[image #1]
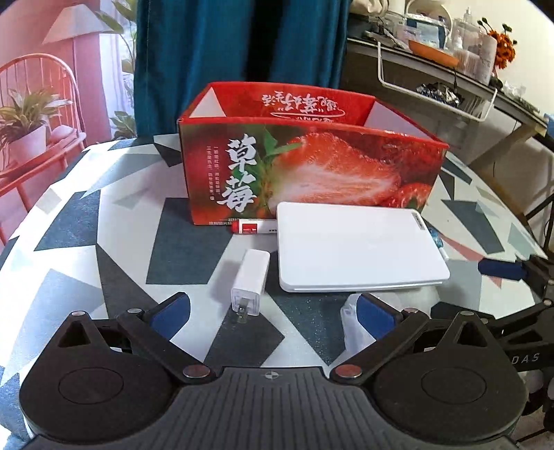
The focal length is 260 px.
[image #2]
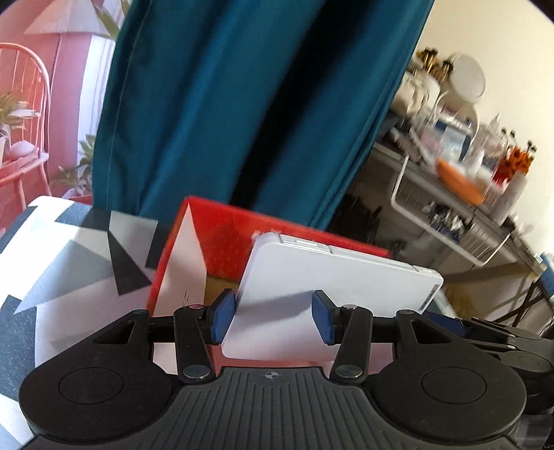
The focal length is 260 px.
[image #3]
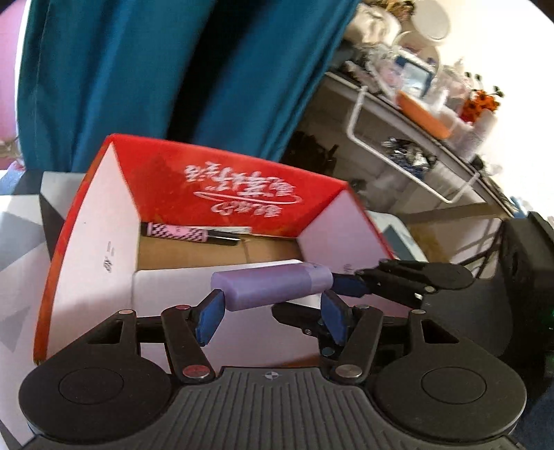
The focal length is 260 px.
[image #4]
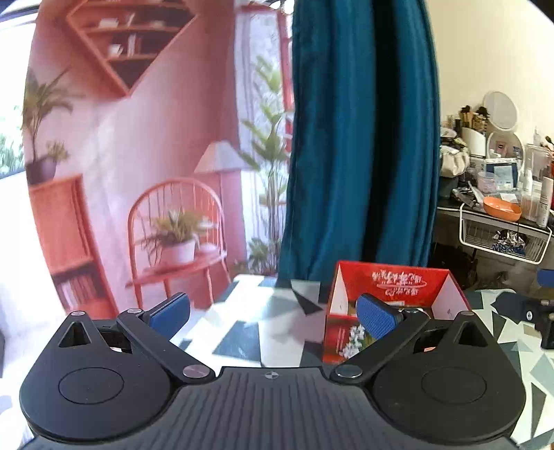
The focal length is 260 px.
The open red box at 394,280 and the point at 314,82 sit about 20.2in from each other.
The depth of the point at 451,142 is 27.3in.
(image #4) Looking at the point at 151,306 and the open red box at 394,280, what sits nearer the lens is the open red box at 394,280.
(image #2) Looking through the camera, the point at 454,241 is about 22.8in away.
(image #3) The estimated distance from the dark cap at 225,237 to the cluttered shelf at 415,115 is 16.7in.
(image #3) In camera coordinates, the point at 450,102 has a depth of 27.9in.
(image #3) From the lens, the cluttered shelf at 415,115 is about 16.2in away.
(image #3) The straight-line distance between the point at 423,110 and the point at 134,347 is 21.1in.
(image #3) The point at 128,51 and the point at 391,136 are 24.4in apart.
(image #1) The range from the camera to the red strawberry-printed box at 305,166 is 10.0in.
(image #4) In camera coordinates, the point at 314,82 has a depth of 20.7in.
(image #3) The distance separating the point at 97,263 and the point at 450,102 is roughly 43.2in.
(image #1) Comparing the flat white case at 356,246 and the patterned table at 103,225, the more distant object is the patterned table.
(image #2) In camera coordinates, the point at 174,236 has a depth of 9.4in.
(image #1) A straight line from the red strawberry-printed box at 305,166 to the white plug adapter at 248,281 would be 5.0in long.
